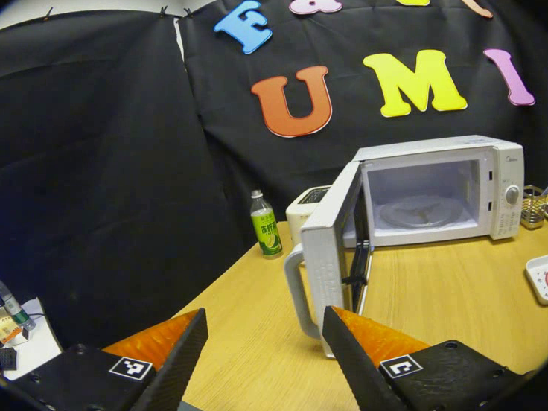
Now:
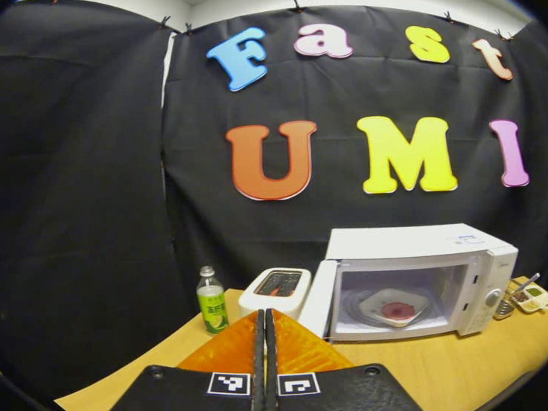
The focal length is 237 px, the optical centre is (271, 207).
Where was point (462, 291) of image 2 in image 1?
[482, 189]
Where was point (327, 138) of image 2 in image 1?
[339, 76]
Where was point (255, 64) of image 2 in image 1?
[259, 29]
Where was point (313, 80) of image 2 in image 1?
[315, 32]
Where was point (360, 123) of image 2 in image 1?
[366, 61]
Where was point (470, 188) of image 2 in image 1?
[480, 108]
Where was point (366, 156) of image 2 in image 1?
[378, 87]
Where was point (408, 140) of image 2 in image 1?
[412, 69]
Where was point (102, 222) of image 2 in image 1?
[158, 181]
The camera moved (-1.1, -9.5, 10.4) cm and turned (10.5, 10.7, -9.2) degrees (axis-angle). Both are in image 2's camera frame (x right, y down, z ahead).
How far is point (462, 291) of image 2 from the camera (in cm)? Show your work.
Match in image 1: (482, 189)
Lens distortion: too large to triangulate
Depth: about 32.2 cm
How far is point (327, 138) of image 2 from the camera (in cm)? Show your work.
Match in image 1: (339, 76)
Lens distortion: too large to triangulate
Depth: about 71.1 cm
